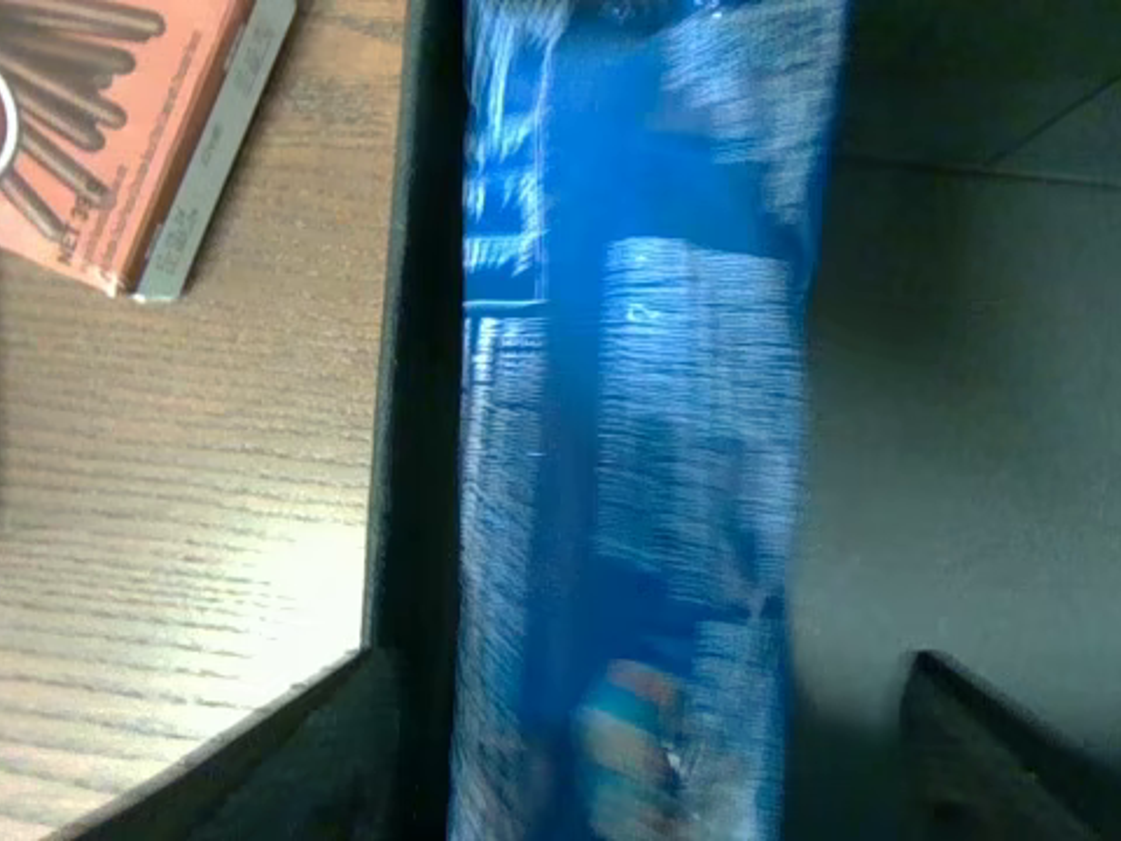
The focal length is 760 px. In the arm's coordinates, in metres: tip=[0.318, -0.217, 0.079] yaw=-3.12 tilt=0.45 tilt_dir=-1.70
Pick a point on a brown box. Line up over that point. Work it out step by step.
Brown box: at (87, 117)
Spot straight below the gripper: (610, 560)
Error right in the picture: about -0.105 m
Error up in the picture: about 0.092 m
Picture right, in the arm's axes = (cos(yaw), sin(yaw)) = (cos(-3.12), sin(-3.12)) = (-1.000, -0.022)
Picture up, in the arm's axes = (-sin(yaw), cos(yaw)) = (0.022, -1.000)
Move = error right * picture right + error up * picture up = -0.105 * (-1.000, -0.022) + 0.092 * (0.022, -1.000) = (0.107, -0.090) m
New position = tip + move = (0.318, -0.217) + (0.107, -0.090) = (0.425, -0.307) m
Distance to move = sqrt(0.107^2 + (-0.090)^2) = 0.140 m
Lined up before moving (within 0.02 m)? 0.140 >= 0.02, so no
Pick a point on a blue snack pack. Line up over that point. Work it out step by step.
Blue snack pack: at (636, 421)
Spot straight below the gripper: (610, 560)
Error right in the picture: about -0.001 m
Error up in the picture: about 0.034 m
Picture right, in the arm's axes = (cos(yaw), sin(yaw)) = (cos(-3.12), sin(-3.12)) = (-1.000, -0.022)
Picture up, in the arm's axes = (-sin(yaw), cos(yaw)) = (0.022, -1.000)
Move = error right * picture right + error up * picture up = -0.001 * (-1.000, -0.022) + 0.034 * (0.022, -1.000) = (0.002, -0.034) m
New position = tip + move = (0.318, -0.217) + (0.002, -0.034) = (0.320, -0.251) m
Distance to move = sqrt(0.002^2 + (-0.034)^2) = 0.034 m
Lined up before moving (within 0.02 m)? 0.034 >= 0.02, so no
